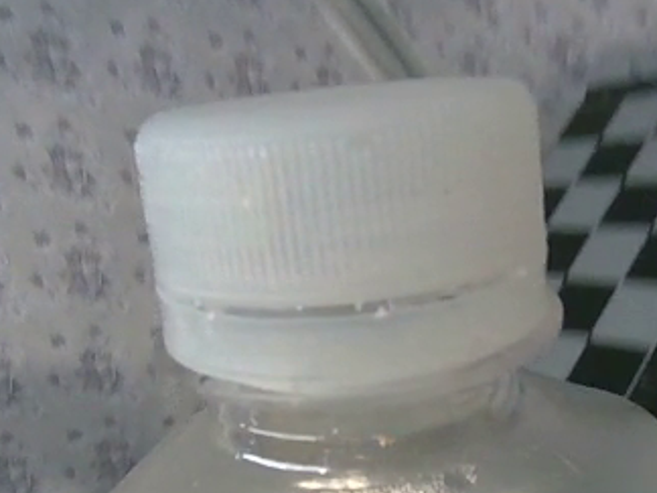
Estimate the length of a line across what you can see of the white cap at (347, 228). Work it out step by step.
True span ≈ 2.5 cm
Edges: (331, 90), (366, 390)
Span in the image = √((366 - 331)² + (390 - 90)²) = 302 px
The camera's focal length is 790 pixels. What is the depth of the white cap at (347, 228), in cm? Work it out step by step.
Depth = focal length × true span / span in the image = 790 × 2.5 / 302 = 6.5 cm
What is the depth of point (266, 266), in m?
0.067
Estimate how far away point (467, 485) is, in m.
0.071
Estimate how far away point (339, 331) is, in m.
0.068
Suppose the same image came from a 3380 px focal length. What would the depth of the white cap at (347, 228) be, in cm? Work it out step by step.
Depth = focal length × true span / span in the image = 3380 × 2.5 / 302 = 28.0 cm
